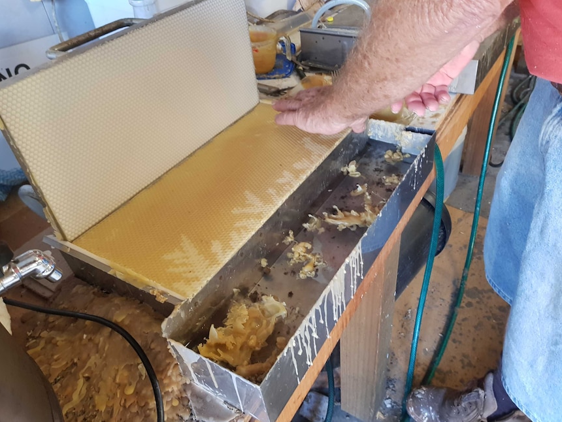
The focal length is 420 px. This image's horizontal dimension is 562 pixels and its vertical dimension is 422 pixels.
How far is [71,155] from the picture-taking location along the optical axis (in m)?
0.58

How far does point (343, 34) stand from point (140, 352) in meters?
0.89

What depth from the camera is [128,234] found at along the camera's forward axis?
0.63 meters

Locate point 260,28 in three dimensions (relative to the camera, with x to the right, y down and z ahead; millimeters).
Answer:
(-58, -518, 1191)

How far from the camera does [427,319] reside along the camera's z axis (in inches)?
56.2

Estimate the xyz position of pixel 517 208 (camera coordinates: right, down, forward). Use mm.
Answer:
(512, -6, 910)

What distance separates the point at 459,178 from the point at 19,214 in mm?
1780

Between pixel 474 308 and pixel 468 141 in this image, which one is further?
pixel 468 141

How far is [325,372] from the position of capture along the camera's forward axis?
4.31 ft

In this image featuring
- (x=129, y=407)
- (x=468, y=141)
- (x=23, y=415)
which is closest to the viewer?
(x=23, y=415)

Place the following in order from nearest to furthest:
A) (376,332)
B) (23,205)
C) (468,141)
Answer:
1. (376,332)
2. (23,205)
3. (468,141)

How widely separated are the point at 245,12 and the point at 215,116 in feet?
0.67

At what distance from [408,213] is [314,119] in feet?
0.89

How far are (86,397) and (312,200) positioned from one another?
0.46 metres

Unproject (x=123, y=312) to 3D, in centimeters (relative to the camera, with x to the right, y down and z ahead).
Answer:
(-22, 14, 59)

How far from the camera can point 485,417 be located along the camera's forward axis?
3.75 feet

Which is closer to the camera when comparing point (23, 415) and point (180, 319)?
point (23, 415)

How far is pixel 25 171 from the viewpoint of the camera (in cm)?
54

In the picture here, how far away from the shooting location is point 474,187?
75.6 inches

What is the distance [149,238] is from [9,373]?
27 cm

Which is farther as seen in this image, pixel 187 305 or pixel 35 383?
pixel 187 305

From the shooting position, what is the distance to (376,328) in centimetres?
94

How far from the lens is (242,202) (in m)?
0.67
